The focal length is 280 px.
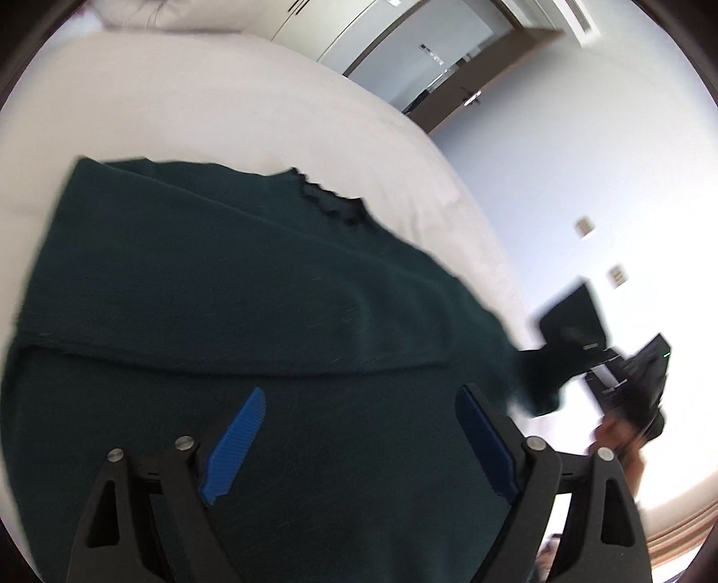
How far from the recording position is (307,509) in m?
0.121

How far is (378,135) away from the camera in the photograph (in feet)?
2.030

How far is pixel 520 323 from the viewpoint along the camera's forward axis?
1.764ft

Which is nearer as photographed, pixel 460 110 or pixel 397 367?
pixel 397 367

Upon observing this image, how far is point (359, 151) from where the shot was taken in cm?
46.6

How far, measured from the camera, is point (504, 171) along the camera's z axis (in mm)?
1494

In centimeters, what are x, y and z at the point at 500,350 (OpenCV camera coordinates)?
(19.2, 5.2, 33.7)

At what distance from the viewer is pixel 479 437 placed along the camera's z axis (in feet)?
0.272

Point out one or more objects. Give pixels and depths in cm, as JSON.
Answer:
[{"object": "white bed", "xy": [202, 103], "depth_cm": 26.1}, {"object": "sweater", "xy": [251, 305], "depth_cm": 15.9}, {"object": "scalloped collar", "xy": [334, 202], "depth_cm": 28.9}]

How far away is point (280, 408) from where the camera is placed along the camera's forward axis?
0.148 metres

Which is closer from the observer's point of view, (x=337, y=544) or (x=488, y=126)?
(x=337, y=544)

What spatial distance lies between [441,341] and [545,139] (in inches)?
73.74

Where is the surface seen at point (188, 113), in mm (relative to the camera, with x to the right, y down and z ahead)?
(-218, -255, 236)

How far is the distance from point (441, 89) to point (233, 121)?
7.722 ft

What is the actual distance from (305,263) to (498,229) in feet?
5.511

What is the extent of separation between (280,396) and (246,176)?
191 millimetres

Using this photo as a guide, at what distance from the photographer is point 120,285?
0.112 meters

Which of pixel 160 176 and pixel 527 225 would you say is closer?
pixel 160 176
